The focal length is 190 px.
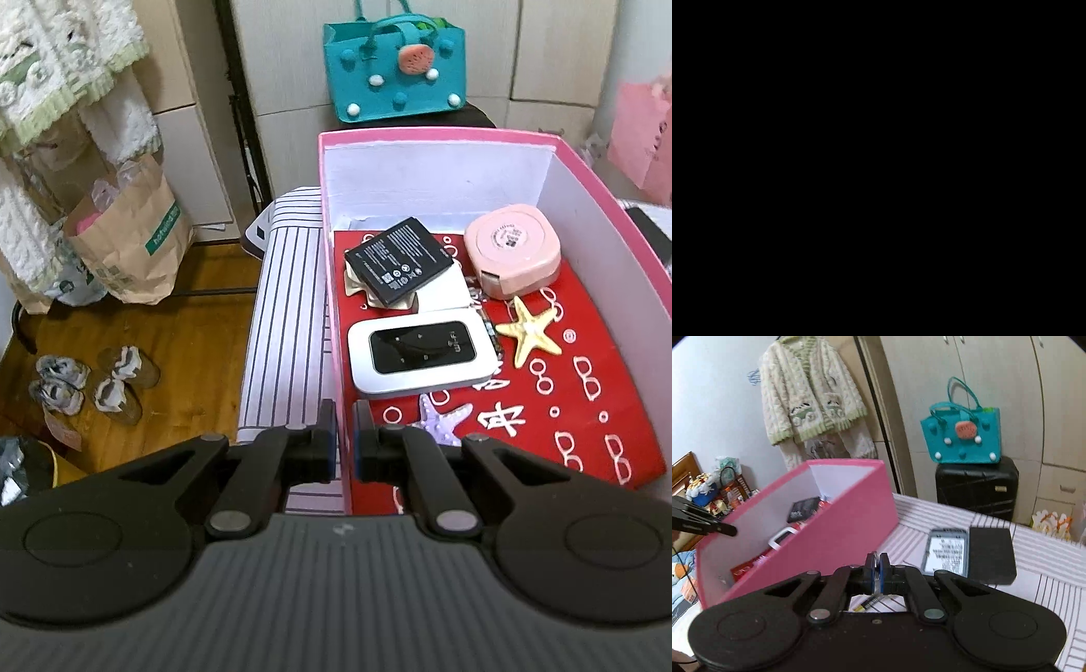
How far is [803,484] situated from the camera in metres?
0.374

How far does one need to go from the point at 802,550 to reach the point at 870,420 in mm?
1096

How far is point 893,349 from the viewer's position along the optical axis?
25.43 inches

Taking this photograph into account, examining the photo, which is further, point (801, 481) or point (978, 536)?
point (801, 481)

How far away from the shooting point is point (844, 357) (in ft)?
2.710

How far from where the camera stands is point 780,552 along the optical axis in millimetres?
157

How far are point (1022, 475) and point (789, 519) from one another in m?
0.934

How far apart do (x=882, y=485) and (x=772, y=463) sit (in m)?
1.387

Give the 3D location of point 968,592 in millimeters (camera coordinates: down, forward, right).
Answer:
(34, 73, 40)

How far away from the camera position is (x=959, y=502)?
736 millimetres

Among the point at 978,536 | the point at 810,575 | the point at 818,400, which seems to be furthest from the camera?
the point at 818,400

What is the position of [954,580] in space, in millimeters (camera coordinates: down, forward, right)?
(30, 80, 36)

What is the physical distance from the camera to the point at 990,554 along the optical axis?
0.197 meters

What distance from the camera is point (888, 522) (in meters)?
0.286

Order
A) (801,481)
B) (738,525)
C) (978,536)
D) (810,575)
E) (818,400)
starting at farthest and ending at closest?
(818,400)
(801,481)
(738,525)
(978,536)
(810,575)

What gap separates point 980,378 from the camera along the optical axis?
1.812 feet

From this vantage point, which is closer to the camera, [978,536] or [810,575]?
[810,575]

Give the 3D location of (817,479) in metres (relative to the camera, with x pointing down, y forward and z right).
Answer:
(-0.075, 0.385, -0.122)

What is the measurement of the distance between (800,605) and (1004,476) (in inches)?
29.05

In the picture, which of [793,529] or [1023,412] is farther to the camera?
[1023,412]

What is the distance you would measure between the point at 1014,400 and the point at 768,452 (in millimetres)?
1564

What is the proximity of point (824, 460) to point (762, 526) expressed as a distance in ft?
0.563

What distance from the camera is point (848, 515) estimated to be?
0.217 meters
